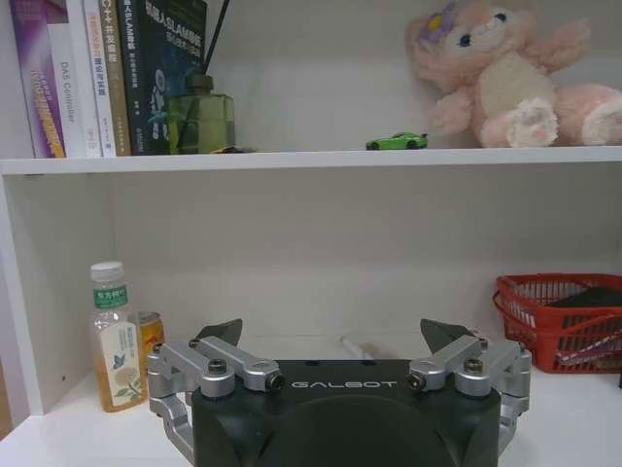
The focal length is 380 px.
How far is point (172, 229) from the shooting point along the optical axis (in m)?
0.72

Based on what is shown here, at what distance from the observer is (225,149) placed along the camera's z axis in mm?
537

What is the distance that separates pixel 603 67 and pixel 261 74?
59.8cm

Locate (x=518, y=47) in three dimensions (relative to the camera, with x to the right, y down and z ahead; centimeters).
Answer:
(30.7, -28.6, 56.4)

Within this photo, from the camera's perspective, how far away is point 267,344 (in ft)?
2.36

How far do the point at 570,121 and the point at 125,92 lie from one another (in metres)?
0.60

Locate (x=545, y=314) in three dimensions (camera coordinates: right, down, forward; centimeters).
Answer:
(35.0, 11.4, 57.0)

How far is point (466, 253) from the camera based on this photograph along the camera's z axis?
72.6 cm

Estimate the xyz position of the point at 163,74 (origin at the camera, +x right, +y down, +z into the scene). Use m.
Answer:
(-0.212, -0.235, 0.542)

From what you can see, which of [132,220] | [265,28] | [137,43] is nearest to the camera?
[137,43]

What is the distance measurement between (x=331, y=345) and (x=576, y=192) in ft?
1.76

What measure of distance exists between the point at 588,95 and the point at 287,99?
451 millimetres

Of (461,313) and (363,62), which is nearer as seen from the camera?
(363,62)

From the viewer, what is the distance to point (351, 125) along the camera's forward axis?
2.235 feet

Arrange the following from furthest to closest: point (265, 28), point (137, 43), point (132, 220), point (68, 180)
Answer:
1. point (132, 220)
2. point (265, 28)
3. point (68, 180)
4. point (137, 43)

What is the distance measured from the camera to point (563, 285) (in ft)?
2.39

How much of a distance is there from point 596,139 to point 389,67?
1.100ft

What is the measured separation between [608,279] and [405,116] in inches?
19.37

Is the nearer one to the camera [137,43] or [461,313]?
[137,43]

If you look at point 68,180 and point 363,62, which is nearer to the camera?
point 68,180

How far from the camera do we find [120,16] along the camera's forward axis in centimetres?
47.5

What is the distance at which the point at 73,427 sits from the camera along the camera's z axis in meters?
0.50

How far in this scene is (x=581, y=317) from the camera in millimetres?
559
